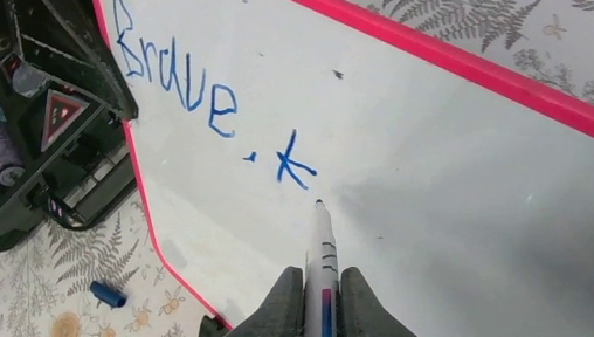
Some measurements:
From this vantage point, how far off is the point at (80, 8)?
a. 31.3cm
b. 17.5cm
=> a. 31.3cm
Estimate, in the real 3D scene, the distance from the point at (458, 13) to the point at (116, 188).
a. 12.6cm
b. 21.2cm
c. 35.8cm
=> c. 35.8cm
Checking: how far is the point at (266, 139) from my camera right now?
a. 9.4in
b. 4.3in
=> a. 9.4in
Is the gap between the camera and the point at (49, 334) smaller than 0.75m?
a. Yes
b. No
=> a. Yes
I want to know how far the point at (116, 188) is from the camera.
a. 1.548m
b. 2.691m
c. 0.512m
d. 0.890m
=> c. 0.512m
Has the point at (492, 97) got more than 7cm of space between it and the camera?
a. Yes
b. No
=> a. Yes
